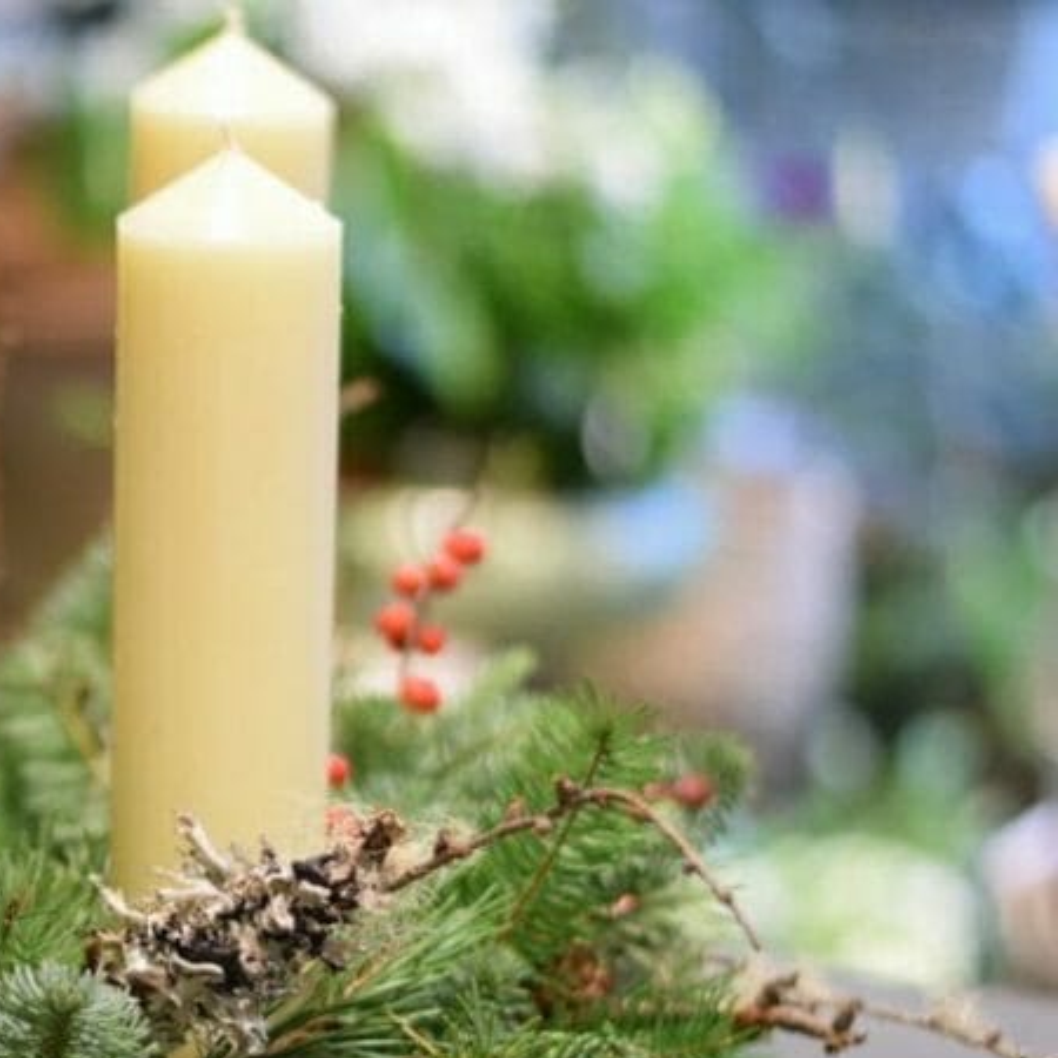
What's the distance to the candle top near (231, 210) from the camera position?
131.4 centimetres
